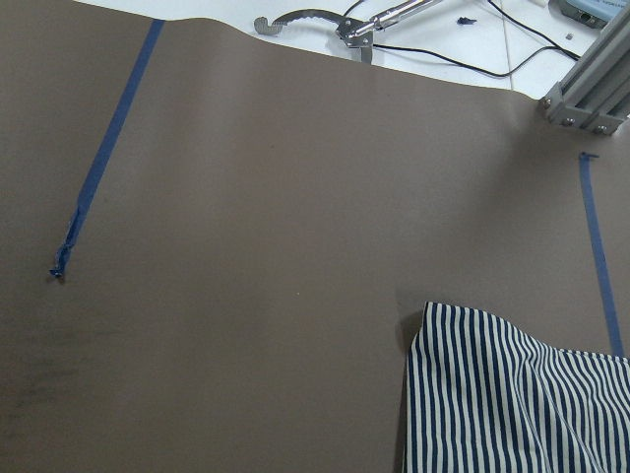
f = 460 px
What distance separates the spot at pixel 31,28 from the camera? Use cm.
Answer:
approximately 38.3 centimeters
The spot at pixel 308,77 further away than the spot at pixel 175,246?
Answer:
yes
Which is nearer to us in this shot, the spot at pixel 190,385 or the spot at pixel 555,351?
Answer:
the spot at pixel 190,385
Looking at this photo, what's the depth of the spot at pixel 544,84? Use cm.
Answer:
approximately 61.9 centimeters
Based on this photo, what's the distance between the spot at pixel 190,385 and the spot at pixel 308,77? Use cm.
Answer:
approximately 27.6 centimeters
what is distance of the spot at pixel 249,260 to the camera
Use cm.
Answer:
approximately 32.0 centimeters
